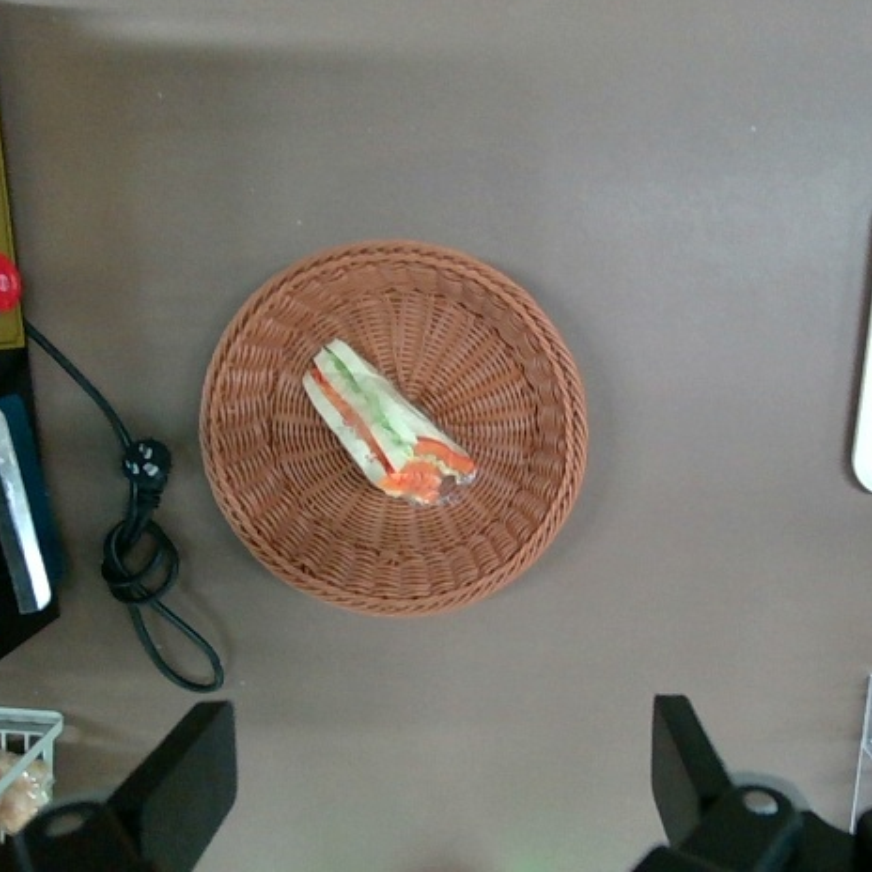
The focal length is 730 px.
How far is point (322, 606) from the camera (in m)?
0.633
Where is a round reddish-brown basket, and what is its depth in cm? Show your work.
Location: (282, 515)
Edges: (200, 428), (587, 428)
Size in the image = 587 - 200 = 387 px
Real size ~ 29.7 cm
Depth = focal length * real size / size in the image = 730 * 29.7 / 387 = 56.0 cm
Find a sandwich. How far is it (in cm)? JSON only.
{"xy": [391, 427], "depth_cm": 53.3}
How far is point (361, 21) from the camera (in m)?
0.560
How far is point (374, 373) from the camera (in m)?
0.577
